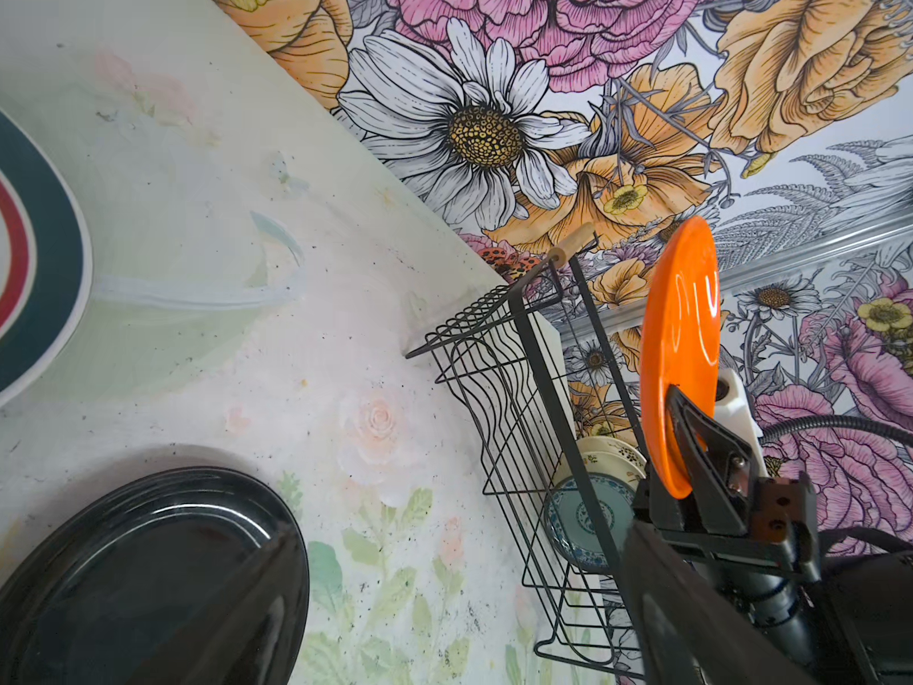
<question>Which side edge of the image is the black plate seen at (108, 588) close to, left or right?</question>
<answer>left</answer>
<question>Suppose the left side of the image were blacked out. Would the part of the black plate seen at (108, 588) be hidden?</question>
<answer>yes</answer>
